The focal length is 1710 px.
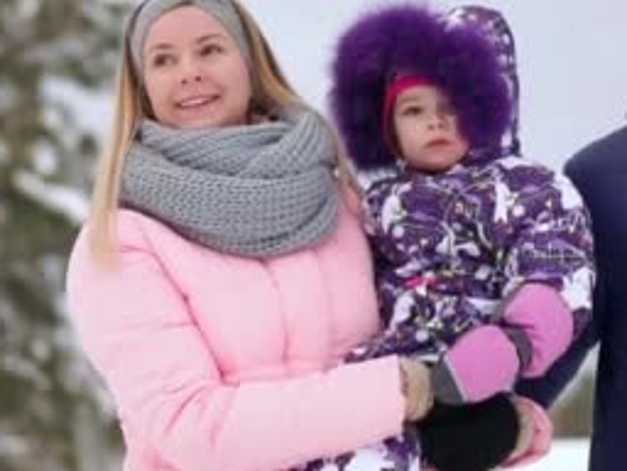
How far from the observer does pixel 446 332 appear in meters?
2.43

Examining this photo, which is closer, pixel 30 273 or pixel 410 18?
pixel 410 18

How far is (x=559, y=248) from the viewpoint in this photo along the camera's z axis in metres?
2.45

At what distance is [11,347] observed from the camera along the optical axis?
1423 centimetres

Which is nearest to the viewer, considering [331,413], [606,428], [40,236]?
[331,413]

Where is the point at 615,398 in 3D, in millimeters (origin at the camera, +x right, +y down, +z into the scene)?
(471, 254, 2671)

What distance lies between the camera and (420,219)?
8.19 feet

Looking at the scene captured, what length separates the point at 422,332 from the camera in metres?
2.42

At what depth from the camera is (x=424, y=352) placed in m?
2.42

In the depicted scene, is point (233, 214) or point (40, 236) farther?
point (40, 236)

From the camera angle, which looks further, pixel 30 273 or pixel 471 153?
pixel 30 273

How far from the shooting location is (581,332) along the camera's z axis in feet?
8.59

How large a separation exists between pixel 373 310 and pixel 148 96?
0.50 m

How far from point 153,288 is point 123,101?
1.22 feet

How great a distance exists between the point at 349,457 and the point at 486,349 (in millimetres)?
236

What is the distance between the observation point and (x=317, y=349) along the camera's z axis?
2.43m

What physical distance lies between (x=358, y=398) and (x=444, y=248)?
0.31 meters

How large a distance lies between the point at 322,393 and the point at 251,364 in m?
0.16

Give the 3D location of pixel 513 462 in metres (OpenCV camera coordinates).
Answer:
(0.29, 0.33, 2.48)

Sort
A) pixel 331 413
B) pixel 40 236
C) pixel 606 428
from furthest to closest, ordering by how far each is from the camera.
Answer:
pixel 40 236, pixel 606 428, pixel 331 413

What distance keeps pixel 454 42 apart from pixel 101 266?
24.8 inches

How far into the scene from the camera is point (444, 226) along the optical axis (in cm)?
248

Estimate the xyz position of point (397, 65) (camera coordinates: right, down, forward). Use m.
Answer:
(0.13, -0.26, 2.62)
